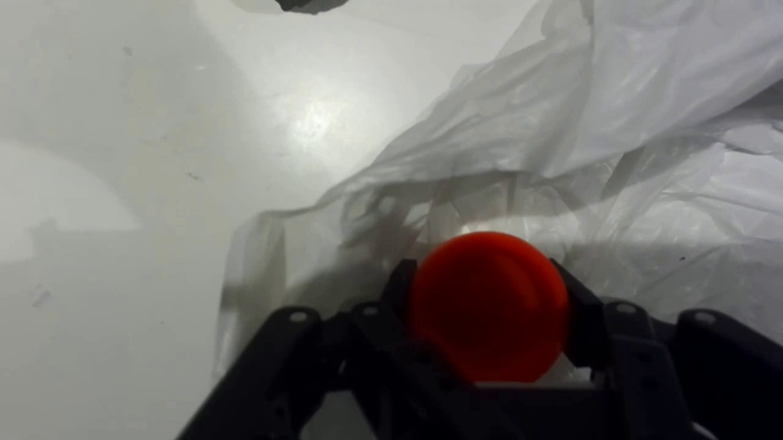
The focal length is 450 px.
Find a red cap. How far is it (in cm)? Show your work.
Position in the image: (487, 310)
Endpoints: (409, 305), (568, 307)
Apparent span = sqrt((568 - 409)^2 + (307 - 305)^2) = 159 px
Actual span ≈ 5.0 cm
Depth = focal length * actual span / apparent span = 450 * 5.0 / 159 = 14.2 cm
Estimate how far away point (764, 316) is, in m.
0.179
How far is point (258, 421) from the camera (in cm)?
8.4
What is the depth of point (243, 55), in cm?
19.5
